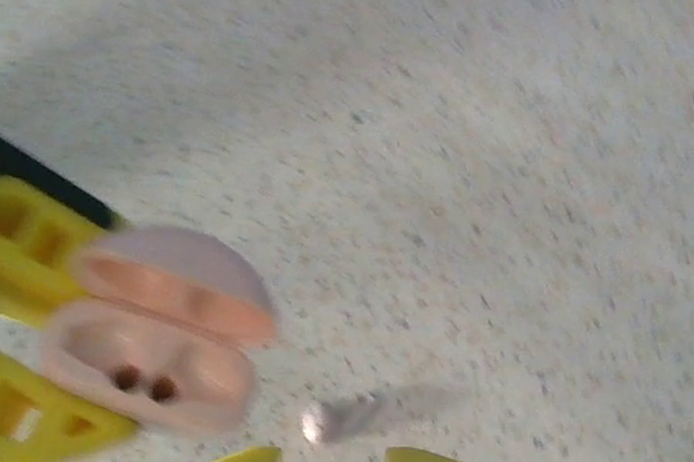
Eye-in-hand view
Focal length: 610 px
- depth at the lid seen at x=183, y=275: 0.129 meters
- the lid seen at x=183, y=275 measured length: 0.041 meters
